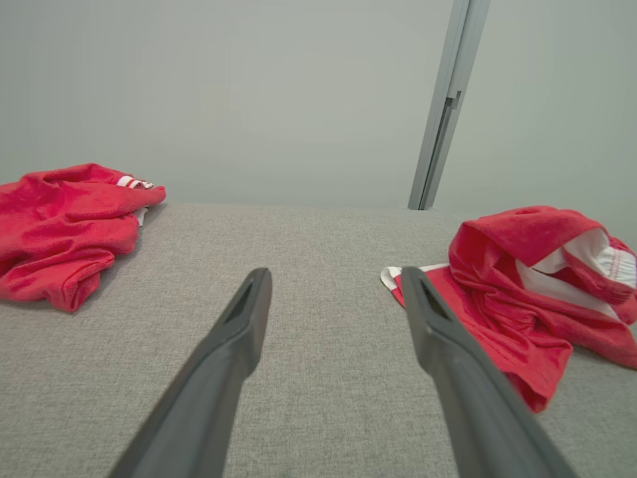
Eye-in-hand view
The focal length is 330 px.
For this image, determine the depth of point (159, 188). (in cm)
roughly 45.2 cm
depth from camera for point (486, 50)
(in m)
roughly 0.618 m
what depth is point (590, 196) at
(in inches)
roughly 30.6 in
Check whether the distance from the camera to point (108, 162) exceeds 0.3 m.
yes
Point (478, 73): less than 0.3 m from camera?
no
